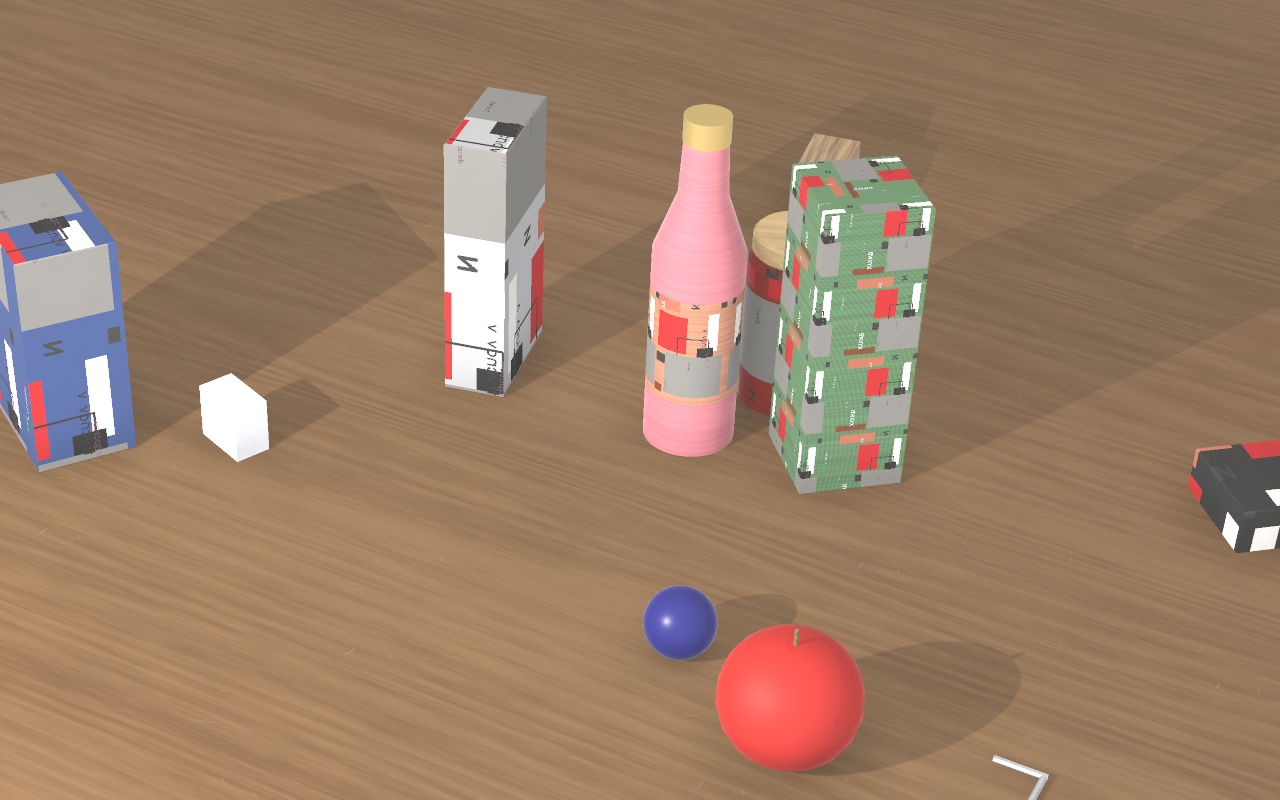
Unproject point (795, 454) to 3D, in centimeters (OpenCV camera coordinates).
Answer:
(9.9, 3.5, 145.9)

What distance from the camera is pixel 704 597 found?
130.8 cm

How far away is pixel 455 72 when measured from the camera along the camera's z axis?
76.76 inches

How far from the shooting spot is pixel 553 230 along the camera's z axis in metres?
1.73

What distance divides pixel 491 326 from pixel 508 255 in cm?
5.3

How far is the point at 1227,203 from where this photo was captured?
5.944ft

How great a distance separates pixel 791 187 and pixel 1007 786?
15.48 inches

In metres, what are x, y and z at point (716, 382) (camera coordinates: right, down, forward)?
(0.049, -0.011, 1.463)

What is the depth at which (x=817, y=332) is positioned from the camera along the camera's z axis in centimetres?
139.3

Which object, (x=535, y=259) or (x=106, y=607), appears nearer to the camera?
(x=106, y=607)

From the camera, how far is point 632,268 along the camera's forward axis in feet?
5.54

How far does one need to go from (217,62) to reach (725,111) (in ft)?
2.29

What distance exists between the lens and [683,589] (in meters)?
1.31

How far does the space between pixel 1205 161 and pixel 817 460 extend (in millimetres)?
595

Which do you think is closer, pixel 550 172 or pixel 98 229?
pixel 98 229

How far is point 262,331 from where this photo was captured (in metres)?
1.59

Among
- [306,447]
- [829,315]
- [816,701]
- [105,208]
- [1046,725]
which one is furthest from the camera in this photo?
[105,208]

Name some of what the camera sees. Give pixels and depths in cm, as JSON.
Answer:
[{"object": "box", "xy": [494, 239], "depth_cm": 147.3}, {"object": "bottle", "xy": [696, 298], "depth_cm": 142.4}]
